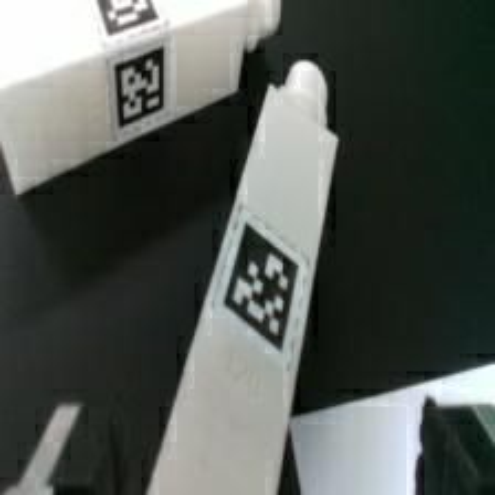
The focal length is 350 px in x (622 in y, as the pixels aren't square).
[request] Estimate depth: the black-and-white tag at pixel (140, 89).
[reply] 146 mm
